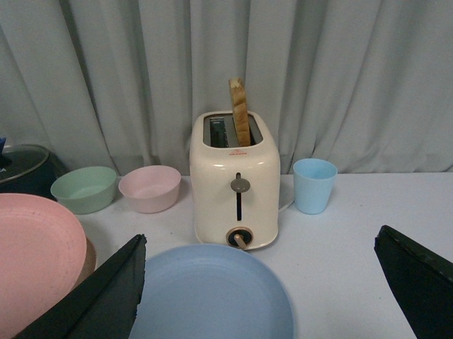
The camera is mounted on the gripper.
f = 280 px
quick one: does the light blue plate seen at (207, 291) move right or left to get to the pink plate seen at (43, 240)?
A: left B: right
A
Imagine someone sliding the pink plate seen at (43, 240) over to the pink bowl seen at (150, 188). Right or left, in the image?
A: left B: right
B
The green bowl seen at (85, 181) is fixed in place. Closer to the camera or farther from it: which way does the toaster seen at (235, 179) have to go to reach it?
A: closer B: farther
B
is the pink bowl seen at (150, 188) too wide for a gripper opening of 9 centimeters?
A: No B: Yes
B
